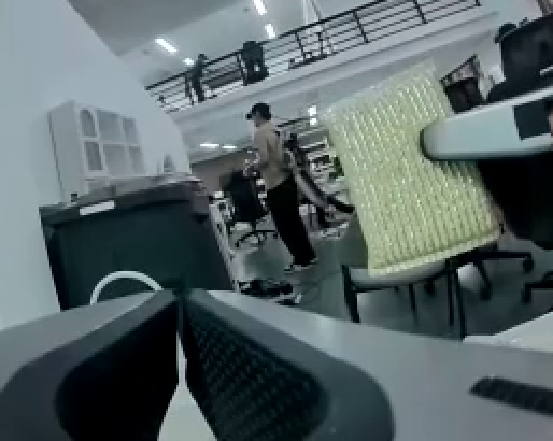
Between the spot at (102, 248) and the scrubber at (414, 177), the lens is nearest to the scrubber at (414, 177).
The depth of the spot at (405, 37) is 563 centimeters.
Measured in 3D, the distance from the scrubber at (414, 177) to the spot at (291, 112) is 674 centimeters.
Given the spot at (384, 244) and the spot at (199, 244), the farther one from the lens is the spot at (199, 244).
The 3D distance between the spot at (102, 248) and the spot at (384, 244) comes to 100 centimeters.
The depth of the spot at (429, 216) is 22 centimeters.
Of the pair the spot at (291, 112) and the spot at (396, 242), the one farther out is the spot at (291, 112).
